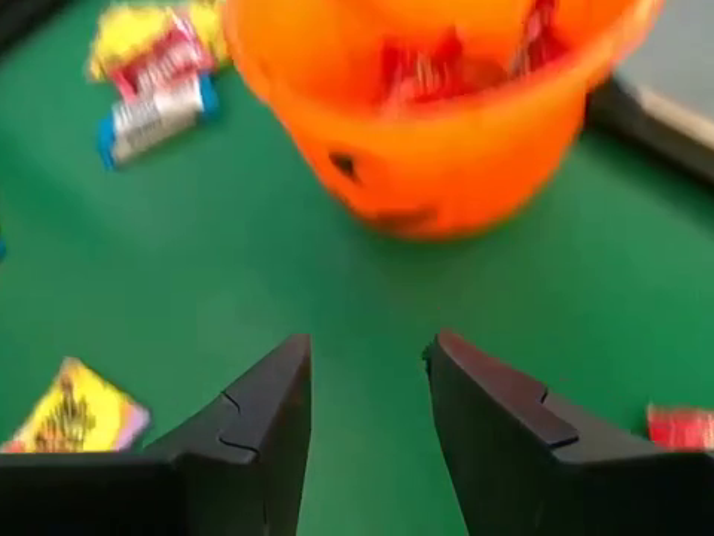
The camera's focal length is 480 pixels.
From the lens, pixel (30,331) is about 319 mm away.
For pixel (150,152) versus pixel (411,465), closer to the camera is pixel (411,465).
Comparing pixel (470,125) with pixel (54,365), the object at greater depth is pixel (54,365).
